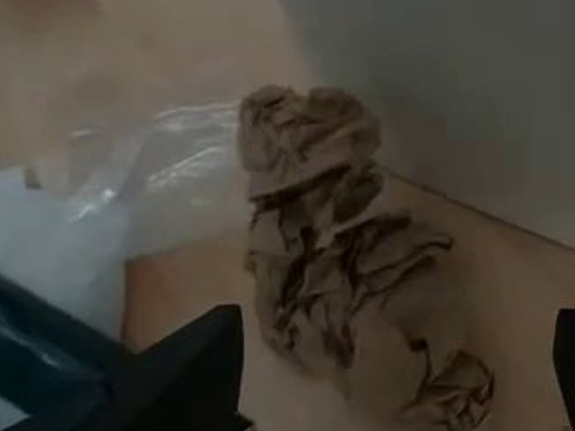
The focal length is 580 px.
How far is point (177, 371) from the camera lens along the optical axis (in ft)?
0.259

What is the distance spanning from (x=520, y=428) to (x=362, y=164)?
0.085 metres

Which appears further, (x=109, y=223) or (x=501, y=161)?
(x=109, y=223)

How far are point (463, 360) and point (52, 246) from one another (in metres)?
0.150

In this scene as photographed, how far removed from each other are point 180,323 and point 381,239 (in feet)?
0.264

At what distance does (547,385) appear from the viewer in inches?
6.11

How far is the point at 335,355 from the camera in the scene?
0.151m

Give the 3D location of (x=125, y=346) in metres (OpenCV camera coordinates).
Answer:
(-0.052, 0.043, 0.192)

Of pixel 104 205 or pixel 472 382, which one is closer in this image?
pixel 472 382

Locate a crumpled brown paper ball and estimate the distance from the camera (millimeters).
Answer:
[342, 252], 146 millimeters

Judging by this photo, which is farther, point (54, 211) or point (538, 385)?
point (54, 211)

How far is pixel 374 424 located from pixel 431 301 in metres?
0.044

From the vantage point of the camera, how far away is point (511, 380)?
158mm

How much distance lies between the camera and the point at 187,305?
0.642ft

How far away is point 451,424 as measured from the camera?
15.0 cm

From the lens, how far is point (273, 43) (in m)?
0.256

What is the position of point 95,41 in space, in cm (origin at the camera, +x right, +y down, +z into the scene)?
(-8.9, -8.1, 28.1)

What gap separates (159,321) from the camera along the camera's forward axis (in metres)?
0.195
